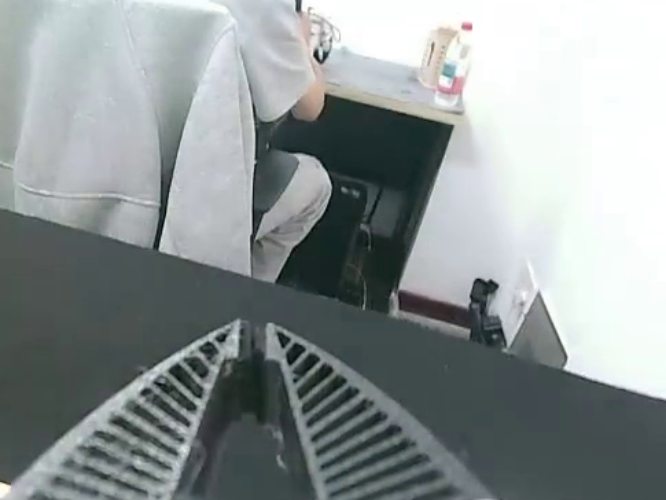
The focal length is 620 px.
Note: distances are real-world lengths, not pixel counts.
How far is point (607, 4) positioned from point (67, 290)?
55.71 inches

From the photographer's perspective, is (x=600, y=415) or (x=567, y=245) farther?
(x=567, y=245)

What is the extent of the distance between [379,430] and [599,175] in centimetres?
142.2

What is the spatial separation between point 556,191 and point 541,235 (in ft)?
0.39

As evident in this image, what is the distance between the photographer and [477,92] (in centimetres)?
182.4

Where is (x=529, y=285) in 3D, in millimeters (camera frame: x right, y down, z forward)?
(503, 89, 1654)

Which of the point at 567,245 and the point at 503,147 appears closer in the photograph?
the point at 567,245

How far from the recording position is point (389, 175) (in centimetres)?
180.7

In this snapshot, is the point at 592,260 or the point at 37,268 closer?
the point at 37,268

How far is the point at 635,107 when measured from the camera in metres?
1.29

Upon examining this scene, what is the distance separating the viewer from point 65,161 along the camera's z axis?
0.69 m

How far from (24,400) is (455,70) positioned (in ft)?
5.16

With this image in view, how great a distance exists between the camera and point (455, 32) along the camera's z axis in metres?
1.73

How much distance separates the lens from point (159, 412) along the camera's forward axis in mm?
95

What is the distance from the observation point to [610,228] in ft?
4.31

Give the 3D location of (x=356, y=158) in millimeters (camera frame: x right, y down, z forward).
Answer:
(67, -262, 1783)

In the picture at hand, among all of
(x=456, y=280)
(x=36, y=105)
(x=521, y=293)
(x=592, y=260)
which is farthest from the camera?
(x=456, y=280)

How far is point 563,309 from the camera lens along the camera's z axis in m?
1.45

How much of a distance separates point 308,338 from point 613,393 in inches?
10.00

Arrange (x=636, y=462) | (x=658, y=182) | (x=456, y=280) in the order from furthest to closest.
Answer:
(x=456, y=280) > (x=658, y=182) > (x=636, y=462)

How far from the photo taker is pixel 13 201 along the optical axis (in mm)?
743

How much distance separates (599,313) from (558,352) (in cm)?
18.3

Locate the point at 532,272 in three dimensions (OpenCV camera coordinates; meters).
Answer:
(0.507, 0.057, 1.641)
